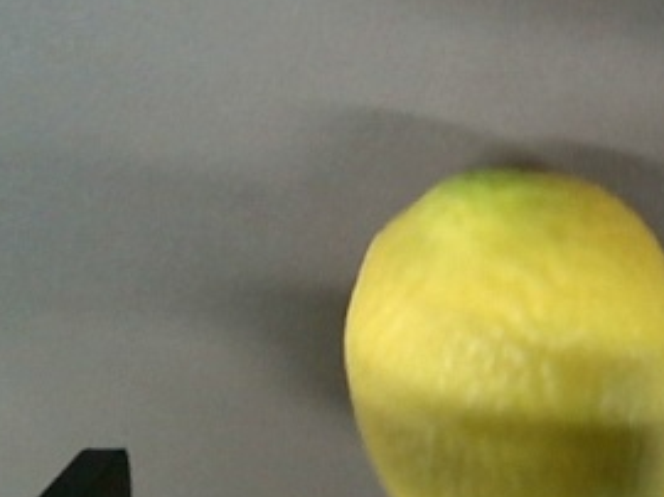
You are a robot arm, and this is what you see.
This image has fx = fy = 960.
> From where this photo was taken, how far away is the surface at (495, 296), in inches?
The distance from the camera to the surface at (495, 296) is 5.8 inches.
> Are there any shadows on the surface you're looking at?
Yes, there are.
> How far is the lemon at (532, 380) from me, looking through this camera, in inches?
From the viewpoint of this photo, the lemon at (532, 380) is 5.7 inches away.
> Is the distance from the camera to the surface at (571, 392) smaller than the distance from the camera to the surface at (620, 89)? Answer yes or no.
yes
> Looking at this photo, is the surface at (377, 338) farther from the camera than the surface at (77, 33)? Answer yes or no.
no
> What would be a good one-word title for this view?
Lemon
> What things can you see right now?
A yellow lemon on a plain grey surface, and a small black piece at the bottom left edge.
